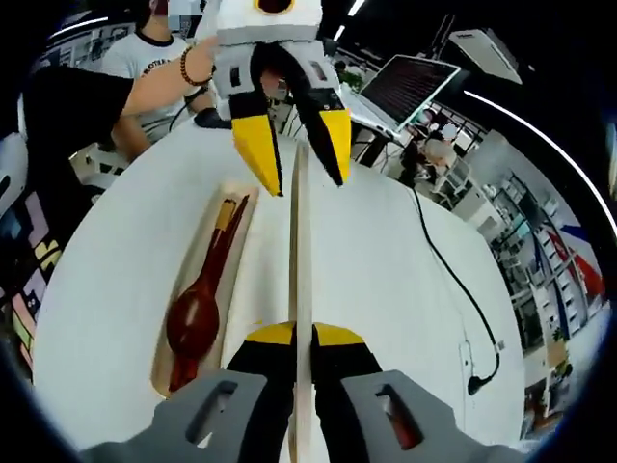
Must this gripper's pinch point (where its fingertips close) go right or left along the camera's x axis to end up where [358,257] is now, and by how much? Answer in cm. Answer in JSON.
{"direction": "right", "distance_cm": 5.9}

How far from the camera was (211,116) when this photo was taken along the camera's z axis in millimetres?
338

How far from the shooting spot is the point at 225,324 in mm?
151

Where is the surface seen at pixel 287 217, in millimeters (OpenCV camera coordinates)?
(-24, -18, 264)

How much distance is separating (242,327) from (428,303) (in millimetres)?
271

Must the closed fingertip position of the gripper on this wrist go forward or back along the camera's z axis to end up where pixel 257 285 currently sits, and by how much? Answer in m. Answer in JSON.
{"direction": "forward", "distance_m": 0.060}

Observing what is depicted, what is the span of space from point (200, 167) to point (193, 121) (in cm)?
19.4

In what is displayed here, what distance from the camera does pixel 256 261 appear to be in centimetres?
20.4

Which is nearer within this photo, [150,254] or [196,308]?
[196,308]

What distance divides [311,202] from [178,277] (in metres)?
0.211

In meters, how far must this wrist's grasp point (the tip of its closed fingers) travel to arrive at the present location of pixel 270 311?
0.068

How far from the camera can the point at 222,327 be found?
0.487 ft

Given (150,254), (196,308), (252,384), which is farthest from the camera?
(150,254)

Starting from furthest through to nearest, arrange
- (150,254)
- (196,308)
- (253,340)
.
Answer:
1. (150,254)
2. (196,308)
3. (253,340)

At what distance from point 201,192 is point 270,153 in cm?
17.6

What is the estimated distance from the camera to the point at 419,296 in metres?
0.265

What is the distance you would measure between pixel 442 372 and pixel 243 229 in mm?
338

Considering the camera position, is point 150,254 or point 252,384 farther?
point 150,254

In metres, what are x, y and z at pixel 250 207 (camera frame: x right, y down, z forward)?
(-0.069, -0.029, 0.247)

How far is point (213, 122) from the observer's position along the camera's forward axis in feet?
1.123

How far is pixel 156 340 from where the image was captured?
11.5 centimetres

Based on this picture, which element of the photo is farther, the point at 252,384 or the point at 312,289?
the point at 312,289

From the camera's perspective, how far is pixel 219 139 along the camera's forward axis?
0.330 metres

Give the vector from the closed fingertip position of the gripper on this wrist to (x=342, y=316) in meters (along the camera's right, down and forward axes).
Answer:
(0.027, 0.035, 0.072)

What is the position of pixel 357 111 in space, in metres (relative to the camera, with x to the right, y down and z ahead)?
(0.113, -0.264, 0.384)

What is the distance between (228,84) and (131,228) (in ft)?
0.586

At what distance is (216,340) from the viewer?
0.139 metres
